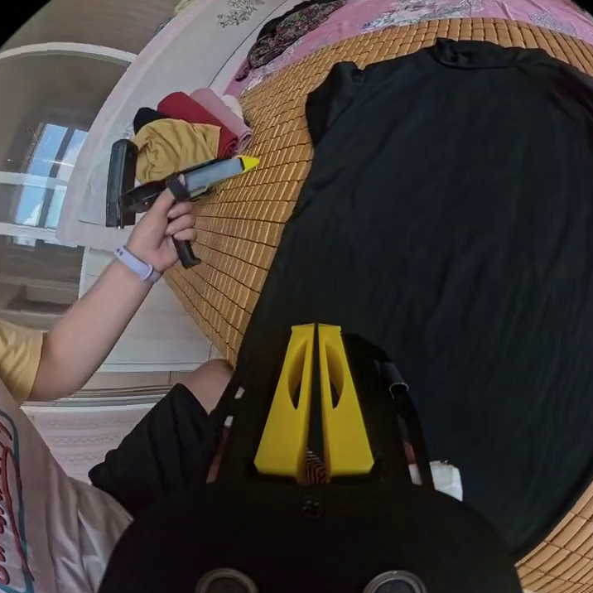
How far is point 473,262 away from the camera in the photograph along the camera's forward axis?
0.559 feet

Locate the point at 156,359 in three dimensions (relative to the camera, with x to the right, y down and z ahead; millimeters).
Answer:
(-946, 389, 1363)

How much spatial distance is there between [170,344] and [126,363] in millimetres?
321

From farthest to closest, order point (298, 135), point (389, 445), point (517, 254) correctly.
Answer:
point (298, 135) > point (517, 254) > point (389, 445)

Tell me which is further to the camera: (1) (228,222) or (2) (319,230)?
(1) (228,222)

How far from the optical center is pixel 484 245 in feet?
0.539

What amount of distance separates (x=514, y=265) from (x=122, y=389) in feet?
6.361

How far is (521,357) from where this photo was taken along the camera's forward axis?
5.04 inches

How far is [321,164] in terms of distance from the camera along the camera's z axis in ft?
1.084

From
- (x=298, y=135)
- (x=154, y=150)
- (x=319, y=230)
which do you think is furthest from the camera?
(x=154, y=150)

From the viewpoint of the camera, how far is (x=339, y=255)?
27.9cm

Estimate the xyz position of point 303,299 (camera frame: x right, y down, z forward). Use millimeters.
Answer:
(9, 4, 311)

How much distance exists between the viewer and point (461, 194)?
0.184m

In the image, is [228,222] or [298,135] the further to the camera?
[228,222]

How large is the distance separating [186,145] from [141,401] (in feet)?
5.080

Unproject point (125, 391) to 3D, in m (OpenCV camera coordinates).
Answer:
(-1.219, 0.617, 1.296)

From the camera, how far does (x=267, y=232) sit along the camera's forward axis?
40.9cm

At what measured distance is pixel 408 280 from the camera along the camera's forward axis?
214 mm

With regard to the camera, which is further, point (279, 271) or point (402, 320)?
point (279, 271)

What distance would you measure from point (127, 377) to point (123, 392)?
121 mm

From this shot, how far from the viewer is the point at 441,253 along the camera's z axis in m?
0.193

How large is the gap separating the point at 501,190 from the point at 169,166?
709 millimetres

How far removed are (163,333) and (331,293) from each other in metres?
1.437
